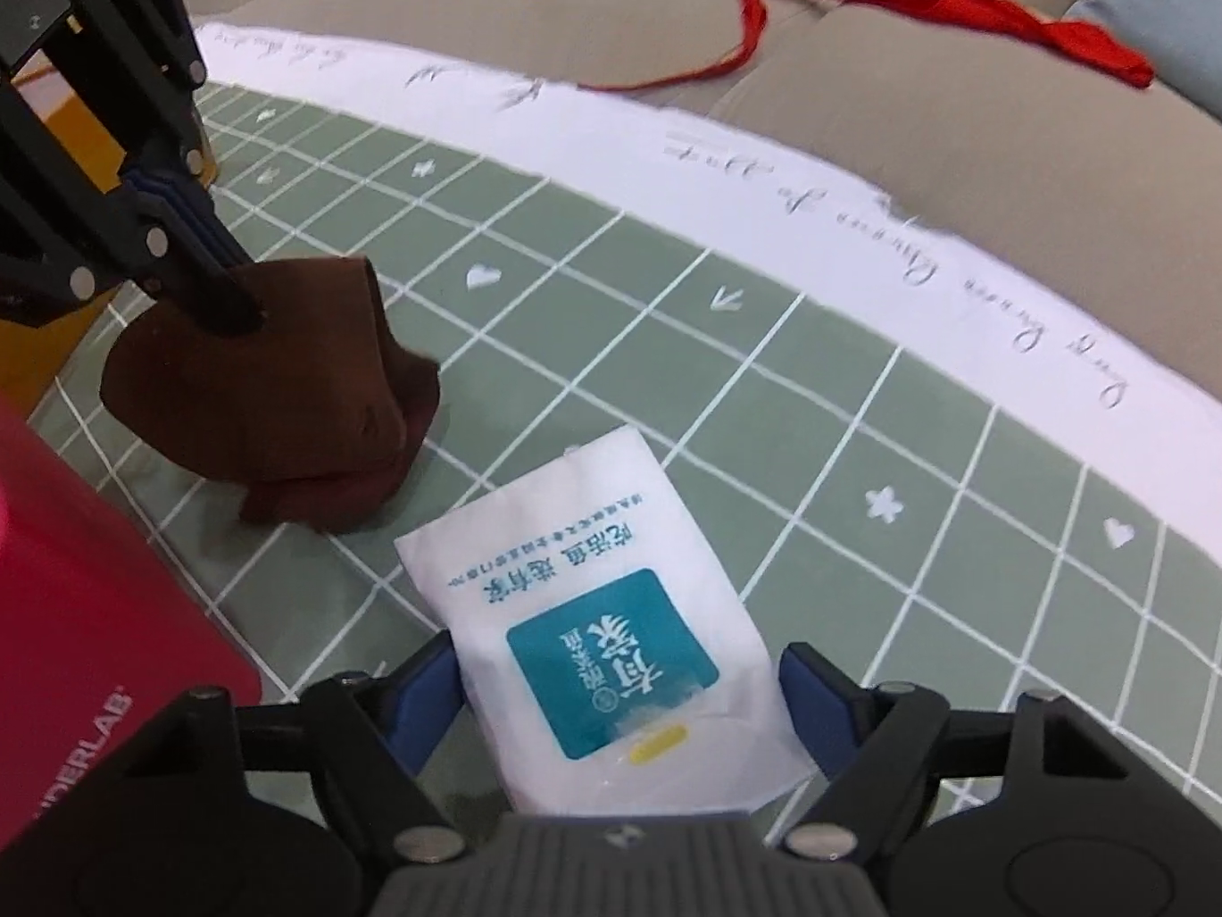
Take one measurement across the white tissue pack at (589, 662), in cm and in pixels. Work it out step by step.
Real size ≈ 6.0 cm
Edge pixels: (476, 715), (737, 595)
Size in the image = sqrt((737 - 476)^2 + (715 - 595)^2) = 287 px
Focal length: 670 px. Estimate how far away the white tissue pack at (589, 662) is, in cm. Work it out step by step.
Distance = focal length * real size / size in the image = 670 * 6.0 / 287 = 14.0 cm
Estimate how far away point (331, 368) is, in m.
0.180
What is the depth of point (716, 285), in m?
0.275
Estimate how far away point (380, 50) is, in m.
0.429
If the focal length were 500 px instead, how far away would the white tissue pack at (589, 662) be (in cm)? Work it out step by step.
Distance = focal length * real size / size in the image = 500 * 6.0 / 287 = 10.5 cm
